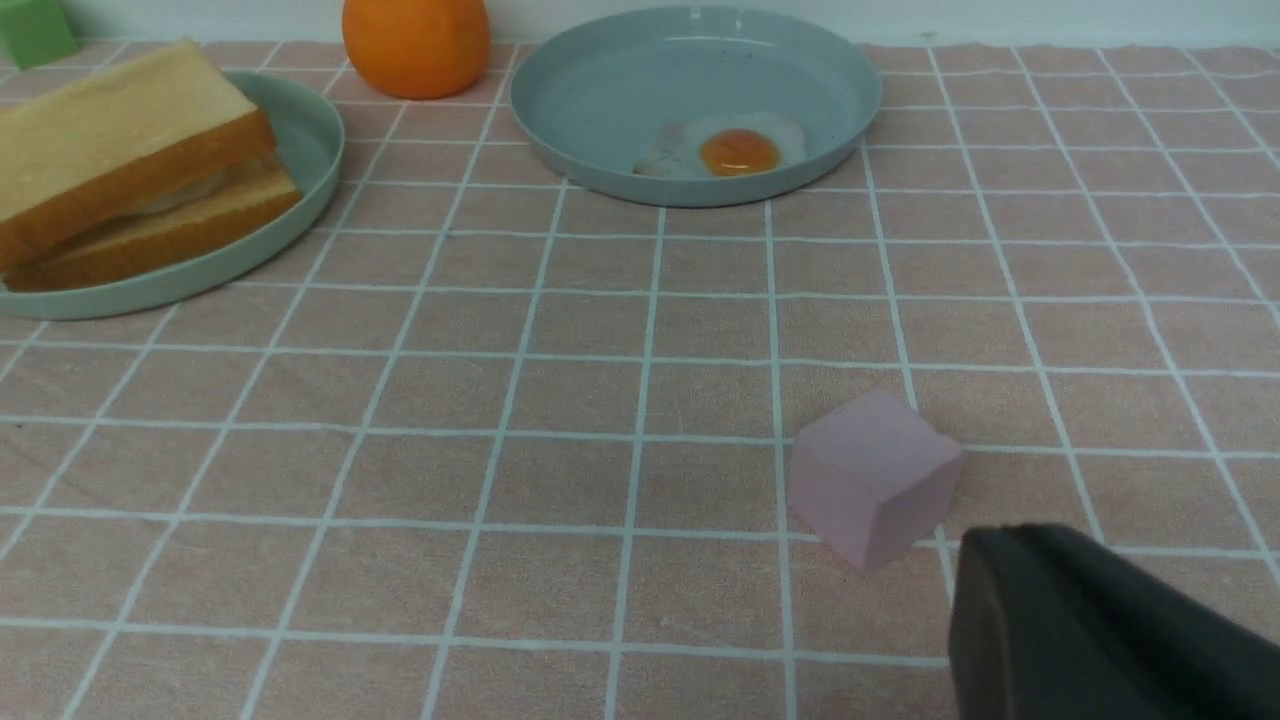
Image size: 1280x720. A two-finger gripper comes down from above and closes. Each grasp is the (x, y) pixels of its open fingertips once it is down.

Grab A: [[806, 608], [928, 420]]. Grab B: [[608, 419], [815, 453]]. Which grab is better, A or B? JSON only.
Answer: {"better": "A", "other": "finger_hits_object"}

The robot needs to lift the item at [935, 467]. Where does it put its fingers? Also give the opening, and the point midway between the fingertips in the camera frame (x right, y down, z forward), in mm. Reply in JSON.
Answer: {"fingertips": [[783, 458], [952, 556]], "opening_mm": 59, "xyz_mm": [63, 39, 278]}

